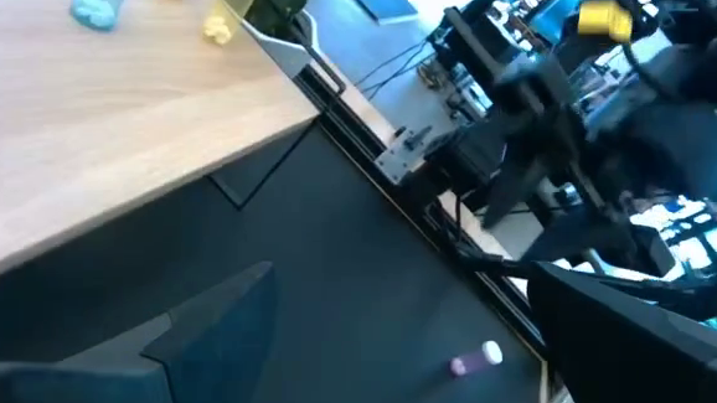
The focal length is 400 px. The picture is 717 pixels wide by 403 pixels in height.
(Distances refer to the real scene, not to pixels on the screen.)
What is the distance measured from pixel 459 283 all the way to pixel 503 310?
9.6 cm

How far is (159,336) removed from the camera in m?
0.07

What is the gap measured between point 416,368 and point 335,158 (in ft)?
1.01

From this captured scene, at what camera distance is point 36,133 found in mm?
187

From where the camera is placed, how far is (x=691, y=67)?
0.27 meters

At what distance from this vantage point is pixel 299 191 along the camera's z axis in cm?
50.5

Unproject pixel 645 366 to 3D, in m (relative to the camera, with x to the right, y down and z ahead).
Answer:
(0.048, 0.027, 0.064)

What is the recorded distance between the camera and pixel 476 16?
1065mm

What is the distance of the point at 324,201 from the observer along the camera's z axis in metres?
0.52

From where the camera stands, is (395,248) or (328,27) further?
(328,27)

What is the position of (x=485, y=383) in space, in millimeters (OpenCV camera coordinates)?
(169, 243, 524)

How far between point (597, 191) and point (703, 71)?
0.10m

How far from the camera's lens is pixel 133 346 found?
0.06 meters

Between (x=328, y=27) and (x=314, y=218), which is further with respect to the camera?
(x=328, y=27)

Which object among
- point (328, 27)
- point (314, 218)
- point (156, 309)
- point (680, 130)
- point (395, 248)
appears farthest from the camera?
point (328, 27)

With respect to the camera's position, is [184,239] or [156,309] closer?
[156,309]

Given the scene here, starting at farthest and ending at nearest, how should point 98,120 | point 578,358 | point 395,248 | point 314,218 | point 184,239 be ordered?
1. point 395,248
2. point 314,218
3. point 184,239
4. point 98,120
5. point 578,358

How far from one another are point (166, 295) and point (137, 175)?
159mm

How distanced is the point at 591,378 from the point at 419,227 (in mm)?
555

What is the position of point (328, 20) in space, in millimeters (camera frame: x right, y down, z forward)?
(-228, -1358, 3037)

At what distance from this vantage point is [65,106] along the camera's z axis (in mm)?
204

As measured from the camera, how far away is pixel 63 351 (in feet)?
0.88
